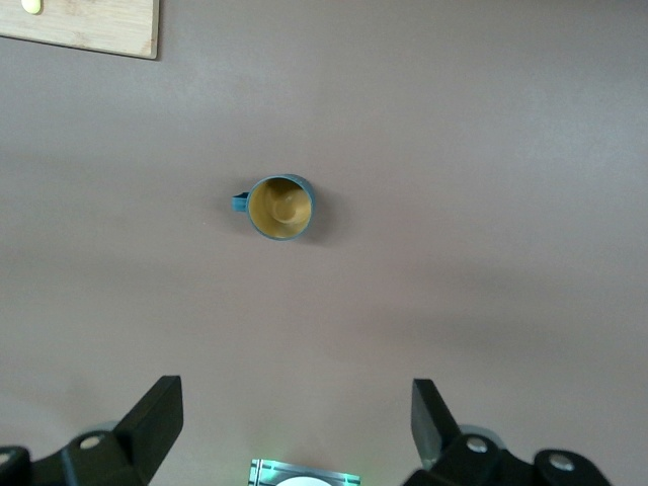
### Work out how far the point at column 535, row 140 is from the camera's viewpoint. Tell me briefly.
Around 0.55 meters.

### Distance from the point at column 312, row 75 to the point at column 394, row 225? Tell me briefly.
Roughly 0.24 meters in a straight line.

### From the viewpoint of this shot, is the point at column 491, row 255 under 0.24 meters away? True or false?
false

